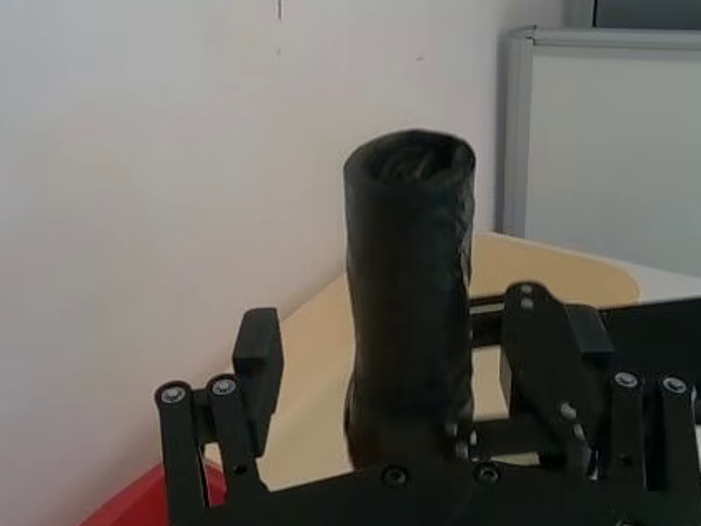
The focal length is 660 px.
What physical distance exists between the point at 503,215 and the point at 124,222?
2.124ft

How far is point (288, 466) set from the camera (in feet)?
1.619

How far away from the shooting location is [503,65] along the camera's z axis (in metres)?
0.849

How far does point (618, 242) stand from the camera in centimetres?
86.8

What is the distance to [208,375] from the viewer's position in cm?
48.2

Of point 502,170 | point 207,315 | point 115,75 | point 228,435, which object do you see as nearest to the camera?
point 228,435

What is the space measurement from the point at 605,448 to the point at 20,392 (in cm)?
32.4

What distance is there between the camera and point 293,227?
0.526 meters

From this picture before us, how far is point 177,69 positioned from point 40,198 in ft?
0.365

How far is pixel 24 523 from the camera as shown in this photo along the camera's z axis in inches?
15.24

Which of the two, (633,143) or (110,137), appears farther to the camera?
(633,143)

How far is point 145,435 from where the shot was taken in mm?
446

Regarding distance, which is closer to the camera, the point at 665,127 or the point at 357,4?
the point at 357,4

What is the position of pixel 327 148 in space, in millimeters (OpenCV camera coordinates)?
(-18, -94, 543)

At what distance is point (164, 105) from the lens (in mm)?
399

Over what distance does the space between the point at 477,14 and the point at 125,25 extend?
1.628 feet

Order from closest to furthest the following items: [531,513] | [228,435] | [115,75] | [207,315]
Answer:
[531,513] < [228,435] < [115,75] < [207,315]

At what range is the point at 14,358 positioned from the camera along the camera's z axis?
35.9 cm

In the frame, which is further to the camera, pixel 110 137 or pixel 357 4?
pixel 357 4

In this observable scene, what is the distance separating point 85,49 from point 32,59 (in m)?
0.029

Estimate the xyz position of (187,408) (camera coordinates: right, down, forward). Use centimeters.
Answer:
(-3.6, 3.2, 15.1)

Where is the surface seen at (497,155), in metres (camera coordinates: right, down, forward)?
(0.205, -0.151, 0.903)

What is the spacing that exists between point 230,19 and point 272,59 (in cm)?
4.8
